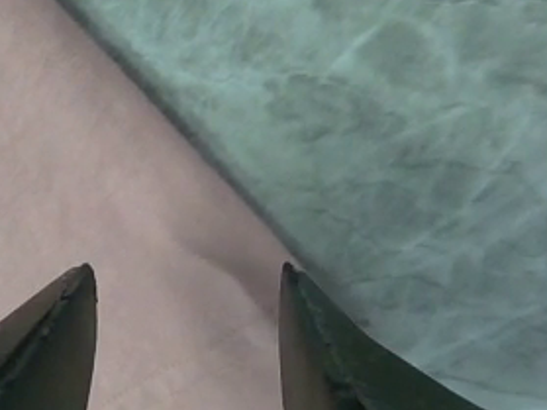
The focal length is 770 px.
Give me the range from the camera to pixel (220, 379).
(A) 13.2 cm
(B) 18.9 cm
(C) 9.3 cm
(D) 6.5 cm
B
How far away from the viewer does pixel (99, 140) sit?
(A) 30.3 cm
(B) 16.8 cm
B
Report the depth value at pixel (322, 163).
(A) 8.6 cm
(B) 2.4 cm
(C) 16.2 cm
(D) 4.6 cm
C
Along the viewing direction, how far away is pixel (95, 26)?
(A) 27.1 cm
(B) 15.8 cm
B
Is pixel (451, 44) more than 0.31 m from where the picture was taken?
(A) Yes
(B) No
B
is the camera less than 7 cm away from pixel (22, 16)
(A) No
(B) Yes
A
